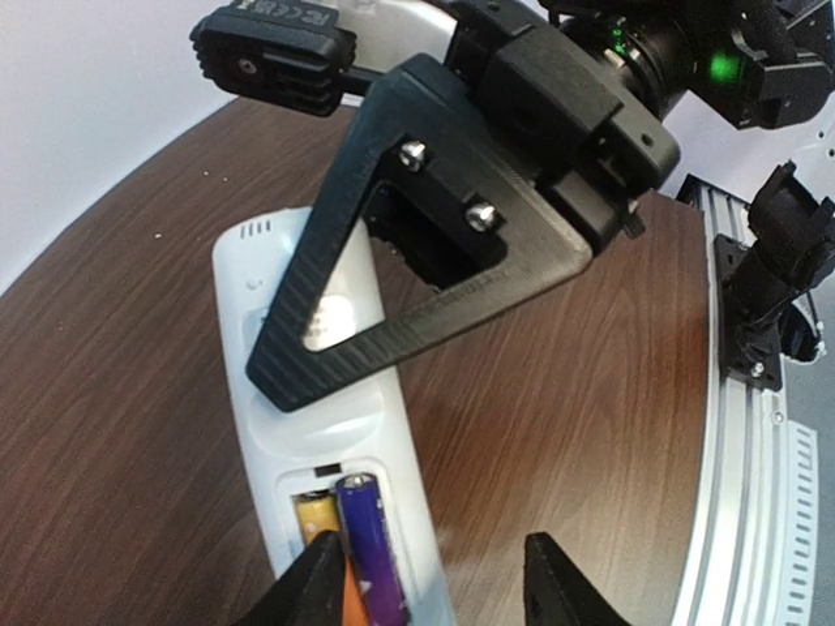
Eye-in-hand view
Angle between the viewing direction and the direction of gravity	38 degrees
